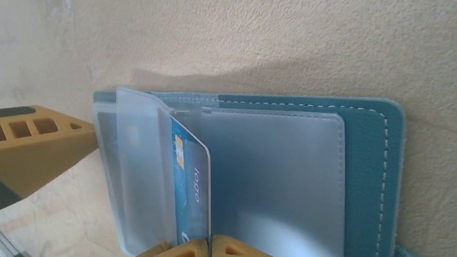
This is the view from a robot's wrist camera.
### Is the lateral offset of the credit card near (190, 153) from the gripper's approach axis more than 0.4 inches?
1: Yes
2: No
1: Yes

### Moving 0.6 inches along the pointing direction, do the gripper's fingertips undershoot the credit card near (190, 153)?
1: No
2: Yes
2: Yes

